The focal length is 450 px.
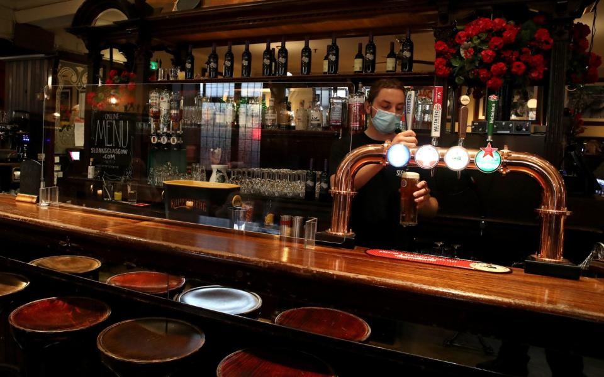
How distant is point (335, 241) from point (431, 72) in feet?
7.67

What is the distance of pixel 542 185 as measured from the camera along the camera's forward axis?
5.06 ft

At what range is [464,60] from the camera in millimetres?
3273

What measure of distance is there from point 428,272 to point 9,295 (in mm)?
1691

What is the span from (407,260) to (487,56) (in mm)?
2137

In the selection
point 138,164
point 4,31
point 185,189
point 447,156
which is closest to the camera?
point 447,156

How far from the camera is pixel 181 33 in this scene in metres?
4.57

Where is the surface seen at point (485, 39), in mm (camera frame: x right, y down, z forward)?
(1307, -1060, 3172)

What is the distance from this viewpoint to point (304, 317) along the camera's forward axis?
1.57m

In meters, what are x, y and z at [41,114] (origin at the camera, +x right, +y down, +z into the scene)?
(-4.60, -1.32, 7.86)

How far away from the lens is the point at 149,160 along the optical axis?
2.48 m

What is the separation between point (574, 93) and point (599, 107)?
5286 mm

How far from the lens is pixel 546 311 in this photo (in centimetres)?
110

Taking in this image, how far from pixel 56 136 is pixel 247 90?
4.52ft

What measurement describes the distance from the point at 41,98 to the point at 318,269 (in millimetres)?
8161

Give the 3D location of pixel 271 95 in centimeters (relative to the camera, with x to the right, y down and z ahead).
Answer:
(-15, -47, 225)

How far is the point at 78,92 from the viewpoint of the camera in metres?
2.73

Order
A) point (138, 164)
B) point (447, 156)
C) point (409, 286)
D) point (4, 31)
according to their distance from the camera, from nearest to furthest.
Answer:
point (409, 286) < point (447, 156) < point (138, 164) < point (4, 31)

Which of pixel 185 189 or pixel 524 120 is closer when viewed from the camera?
pixel 185 189

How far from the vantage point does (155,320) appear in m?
1.62

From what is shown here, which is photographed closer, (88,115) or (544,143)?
(88,115)

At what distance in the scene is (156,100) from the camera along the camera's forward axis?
2.51 m

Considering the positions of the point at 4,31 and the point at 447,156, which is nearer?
the point at 447,156
